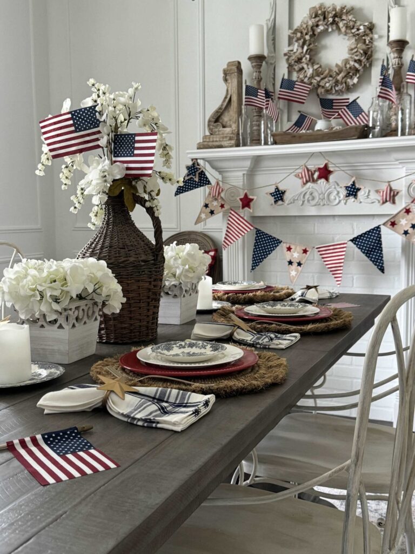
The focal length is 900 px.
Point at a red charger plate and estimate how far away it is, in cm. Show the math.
Pixel: (180, 372)
Edges: (122, 367), (256, 361)
Size in pixels = √((256 - 122)² + (367 - 361)²) = 134 px
True size ≈ 27.2 cm
Depth = focal length · true size / size in pixels = 900 · 27.2 / 134 = 182.7 cm
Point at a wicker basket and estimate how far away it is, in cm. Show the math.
Pixel: (129, 271)
Edges: (121, 192), (136, 341)
Size in pixels = √((136 - 121)² + (341 - 192)²) = 150 px
True size ≈ 35.9 cm
Depth = focal length · true size / size in pixels = 900 · 35.9 / 150 = 215.4 cm
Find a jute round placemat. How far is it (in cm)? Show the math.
Pixel: (207, 384)
Edges: (91, 376), (285, 376)
Size in pixels = 285 - 91 = 194 px
True size ≈ 38.6 cm
Depth = focal length · true size / size in pixels = 900 · 38.6 / 194 = 179.1 cm
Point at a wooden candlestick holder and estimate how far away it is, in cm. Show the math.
Pixel: (396, 77)
Edges: (393, 134), (397, 41)
Size in pixels = √((397 - 393)² + (134 - 41)²) = 93 px
True size ≈ 38.7 cm
Depth = focal length · true size / size in pixels = 900 · 38.7 / 93 = 374.5 cm
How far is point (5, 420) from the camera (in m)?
1.616
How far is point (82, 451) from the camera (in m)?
1.491
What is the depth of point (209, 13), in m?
4.301
